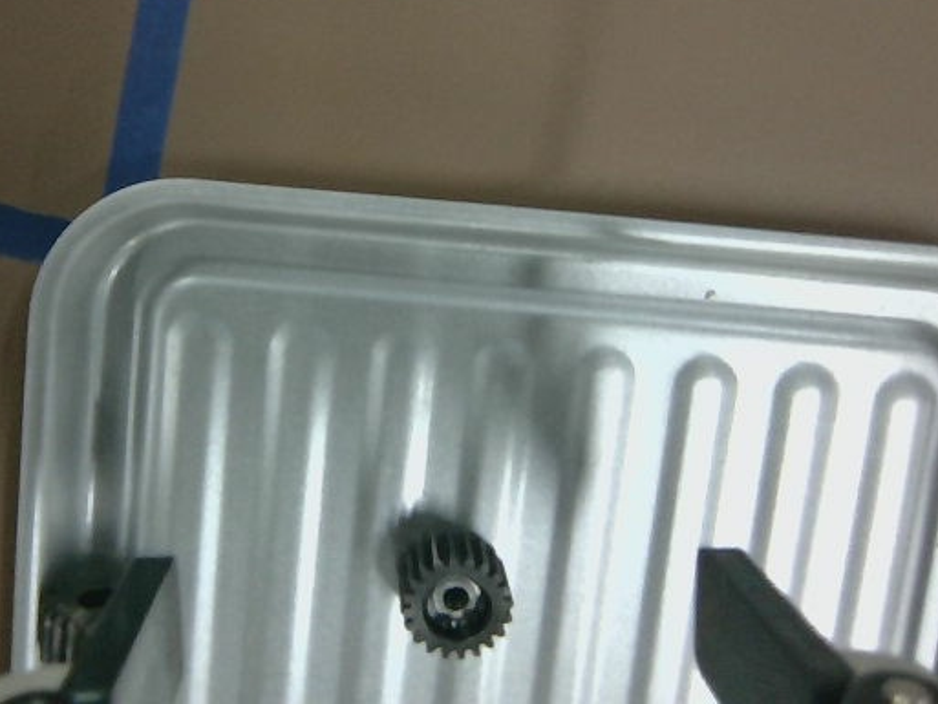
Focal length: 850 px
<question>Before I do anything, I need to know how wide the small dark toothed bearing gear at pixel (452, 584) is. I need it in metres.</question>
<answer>My estimate is 0.02 metres.</answer>
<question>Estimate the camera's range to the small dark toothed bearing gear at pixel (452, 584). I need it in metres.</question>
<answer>I'd estimate 0.16 metres.</answer>
